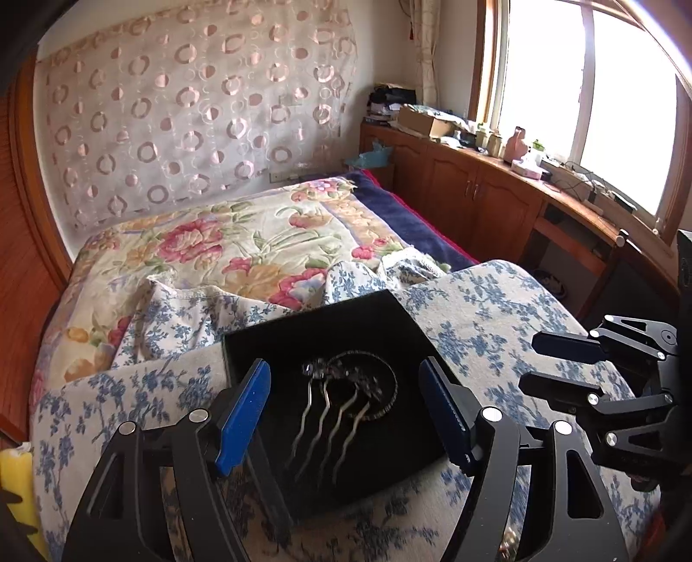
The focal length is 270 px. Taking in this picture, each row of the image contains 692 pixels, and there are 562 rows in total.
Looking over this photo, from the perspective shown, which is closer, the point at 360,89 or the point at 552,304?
the point at 552,304

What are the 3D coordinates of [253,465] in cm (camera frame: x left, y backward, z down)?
(4.5, -10.6, 8.4)

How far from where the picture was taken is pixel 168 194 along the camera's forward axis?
1445mm

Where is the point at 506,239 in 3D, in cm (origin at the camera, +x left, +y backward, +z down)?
(-80.7, -114.6, -27.5)

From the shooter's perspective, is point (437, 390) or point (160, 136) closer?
point (437, 390)

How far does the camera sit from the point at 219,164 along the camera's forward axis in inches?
59.98

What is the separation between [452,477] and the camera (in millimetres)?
145

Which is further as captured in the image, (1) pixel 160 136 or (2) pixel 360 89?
(2) pixel 360 89

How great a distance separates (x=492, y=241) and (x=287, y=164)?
4.851 ft

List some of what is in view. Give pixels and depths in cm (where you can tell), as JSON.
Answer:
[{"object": "black jewelry box", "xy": [381, 320], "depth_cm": 20.1}, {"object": "thin metal bangle", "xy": [384, 368]}, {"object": "floral quilt", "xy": [242, 241], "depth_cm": 85.2}, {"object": "silver hair comb", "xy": [349, 373], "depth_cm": 19.1}]

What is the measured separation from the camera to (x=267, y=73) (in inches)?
48.80

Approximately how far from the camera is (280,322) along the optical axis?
0.562ft

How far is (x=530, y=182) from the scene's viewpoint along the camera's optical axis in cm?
93.1

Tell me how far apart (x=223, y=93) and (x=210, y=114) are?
0.550 ft

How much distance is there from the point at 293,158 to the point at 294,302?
1.535 metres

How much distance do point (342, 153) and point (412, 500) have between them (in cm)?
214.6

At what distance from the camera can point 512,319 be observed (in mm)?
259

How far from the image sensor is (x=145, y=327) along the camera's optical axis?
484 millimetres
